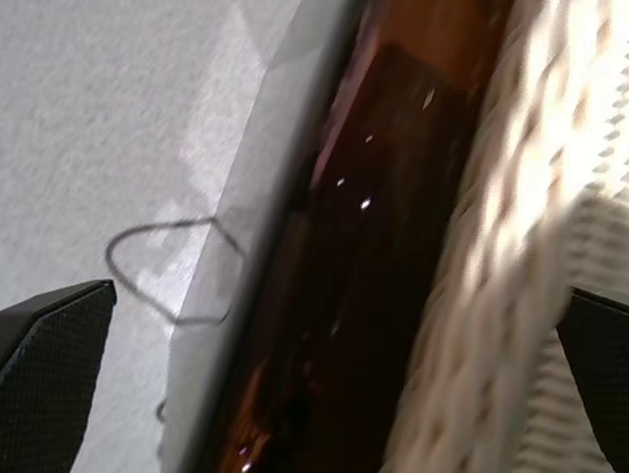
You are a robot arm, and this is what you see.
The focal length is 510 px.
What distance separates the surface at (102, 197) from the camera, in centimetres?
44.3 cm.

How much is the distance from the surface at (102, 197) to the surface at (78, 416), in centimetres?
38.6 cm.

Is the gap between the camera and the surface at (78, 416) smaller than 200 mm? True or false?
True.

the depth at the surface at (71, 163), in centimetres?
43.5 cm.

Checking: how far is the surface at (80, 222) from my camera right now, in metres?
0.439 m.

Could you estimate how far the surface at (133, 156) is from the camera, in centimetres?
44.9 cm.

